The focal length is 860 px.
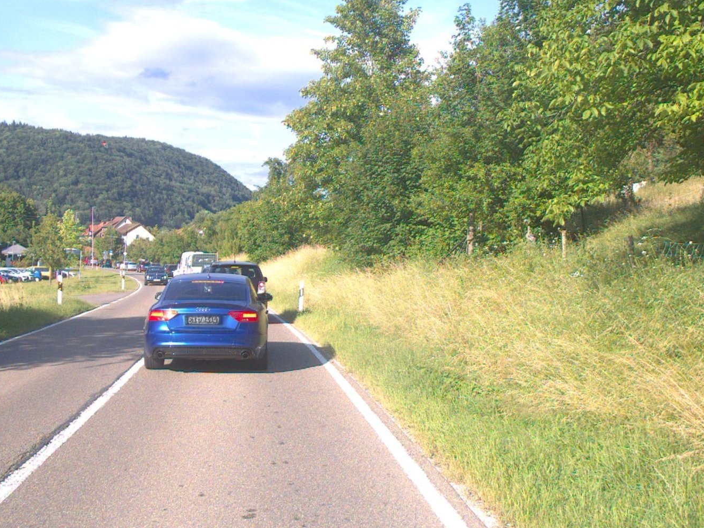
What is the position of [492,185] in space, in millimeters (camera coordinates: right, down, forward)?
(3758, -2030, 23308)

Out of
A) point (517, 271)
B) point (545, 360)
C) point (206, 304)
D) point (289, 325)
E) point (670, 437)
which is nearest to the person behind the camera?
point (670, 437)

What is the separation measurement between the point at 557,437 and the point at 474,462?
107cm

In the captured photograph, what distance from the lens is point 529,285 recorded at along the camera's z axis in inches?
726

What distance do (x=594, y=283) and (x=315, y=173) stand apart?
3042cm

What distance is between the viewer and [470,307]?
1662 centimetres

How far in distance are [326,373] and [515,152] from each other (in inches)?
528

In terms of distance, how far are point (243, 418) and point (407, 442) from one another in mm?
1808

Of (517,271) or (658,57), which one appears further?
(517,271)

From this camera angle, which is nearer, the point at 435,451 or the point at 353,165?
the point at 435,451

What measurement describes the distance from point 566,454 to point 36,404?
5661 millimetres

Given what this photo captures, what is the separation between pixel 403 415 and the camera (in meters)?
8.97

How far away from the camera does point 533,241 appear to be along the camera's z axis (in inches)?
770

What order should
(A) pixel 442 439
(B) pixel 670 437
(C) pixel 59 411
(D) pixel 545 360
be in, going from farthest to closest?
(D) pixel 545 360 → (C) pixel 59 411 → (A) pixel 442 439 → (B) pixel 670 437

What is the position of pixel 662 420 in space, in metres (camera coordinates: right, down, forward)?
(2.37, 1.14, 6.69)

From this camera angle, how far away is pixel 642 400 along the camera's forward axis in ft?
23.2

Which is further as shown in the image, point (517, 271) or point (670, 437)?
point (517, 271)

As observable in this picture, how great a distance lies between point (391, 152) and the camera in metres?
34.4

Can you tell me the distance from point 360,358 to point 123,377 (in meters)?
3.56

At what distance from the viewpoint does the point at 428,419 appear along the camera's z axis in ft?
27.0

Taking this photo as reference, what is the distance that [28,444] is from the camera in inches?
287

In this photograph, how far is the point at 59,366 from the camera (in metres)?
12.7

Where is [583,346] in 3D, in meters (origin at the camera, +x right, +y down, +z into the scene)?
(2.79, 0.95, 10.51)
